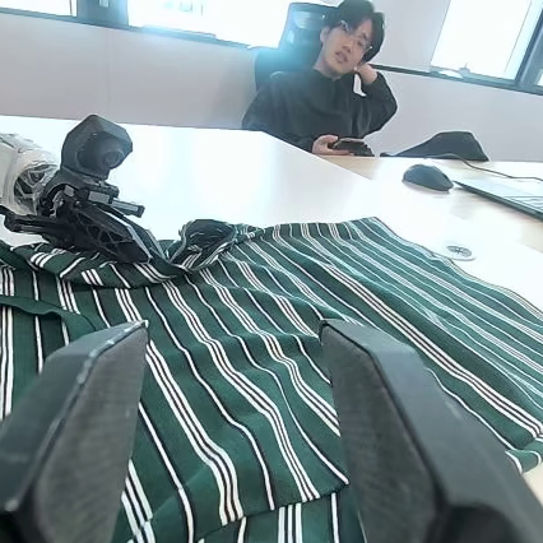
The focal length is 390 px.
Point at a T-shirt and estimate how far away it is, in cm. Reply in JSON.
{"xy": [237, 519], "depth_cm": 15.4}
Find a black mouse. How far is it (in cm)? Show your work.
Pixel: (421, 175)
Opposite edges: (408, 170), (453, 183)
Apparent size = √((453 − 408)² + (183 − 170)²) = 47 px
Actual size ≈ 9.0 cm
Distance = focal length × actual size / apparent size = 390 × 9.0 / 47 = 74.7 cm
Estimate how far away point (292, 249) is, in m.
0.419
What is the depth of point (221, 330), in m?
0.275
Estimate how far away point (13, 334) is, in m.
0.242
